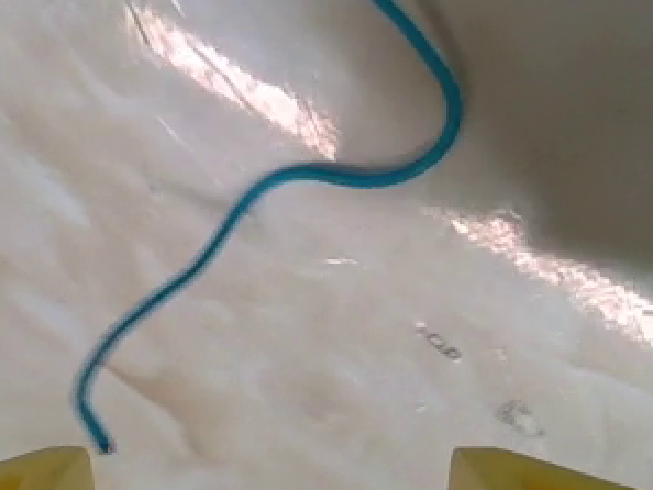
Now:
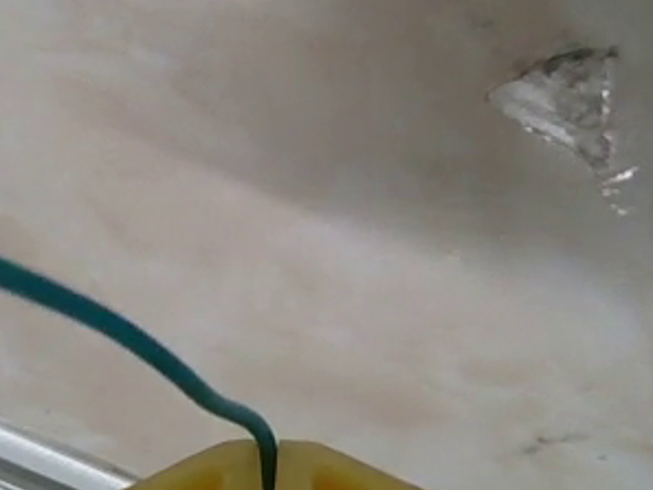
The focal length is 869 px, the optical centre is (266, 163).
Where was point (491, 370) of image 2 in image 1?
out of view
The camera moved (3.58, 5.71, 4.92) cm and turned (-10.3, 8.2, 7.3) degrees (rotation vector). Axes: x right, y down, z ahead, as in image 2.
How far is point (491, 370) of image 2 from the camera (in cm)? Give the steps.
In image 1: out of view, so can't triangulate
Depth by eye: about 12.7 cm
